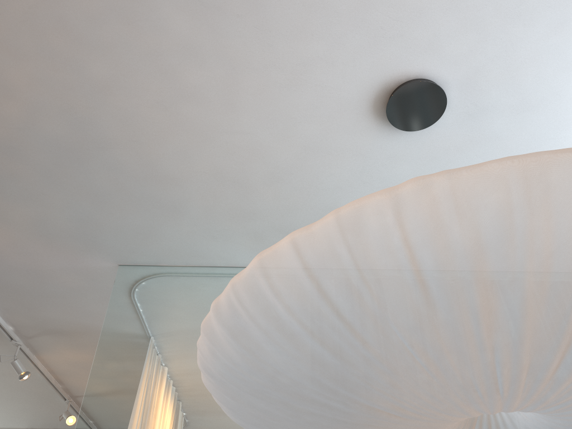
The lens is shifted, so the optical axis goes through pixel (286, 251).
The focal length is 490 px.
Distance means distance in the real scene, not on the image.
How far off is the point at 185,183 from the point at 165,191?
120 mm

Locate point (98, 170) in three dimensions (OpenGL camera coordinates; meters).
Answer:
(-0.88, 0.38, -2.31)

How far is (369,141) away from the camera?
7.08ft

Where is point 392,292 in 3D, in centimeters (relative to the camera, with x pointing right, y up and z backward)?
(17, -7, -80)

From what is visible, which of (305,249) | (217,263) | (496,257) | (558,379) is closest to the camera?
(496,257)

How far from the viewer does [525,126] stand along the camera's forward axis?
2091 millimetres

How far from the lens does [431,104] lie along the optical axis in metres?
1.97

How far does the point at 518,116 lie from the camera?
2.05 m

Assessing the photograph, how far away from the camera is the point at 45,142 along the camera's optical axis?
218 cm

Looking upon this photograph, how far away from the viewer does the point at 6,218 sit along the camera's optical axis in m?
2.58

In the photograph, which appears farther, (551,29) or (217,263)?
(217,263)

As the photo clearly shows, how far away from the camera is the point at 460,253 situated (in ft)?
2.44

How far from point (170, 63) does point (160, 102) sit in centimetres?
19

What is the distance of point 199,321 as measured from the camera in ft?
8.77

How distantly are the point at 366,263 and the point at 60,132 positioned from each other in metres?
1.82

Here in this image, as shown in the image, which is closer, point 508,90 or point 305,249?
point 305,249

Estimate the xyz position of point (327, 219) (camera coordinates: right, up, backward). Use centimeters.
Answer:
(7, 5, -82)

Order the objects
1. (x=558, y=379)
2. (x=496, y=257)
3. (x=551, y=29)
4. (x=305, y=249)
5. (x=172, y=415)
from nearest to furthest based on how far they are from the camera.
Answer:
(x=496, y=257) < (x=305, y=249) < (x=558, y=379) < (x=551, y=29) < (x=172, y=415)

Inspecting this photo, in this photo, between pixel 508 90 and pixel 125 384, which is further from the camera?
pixel 125 384

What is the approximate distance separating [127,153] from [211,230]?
0.62m

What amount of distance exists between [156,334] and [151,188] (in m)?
0.78

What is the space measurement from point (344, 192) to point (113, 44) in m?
1.20

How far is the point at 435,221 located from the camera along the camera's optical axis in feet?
2.43
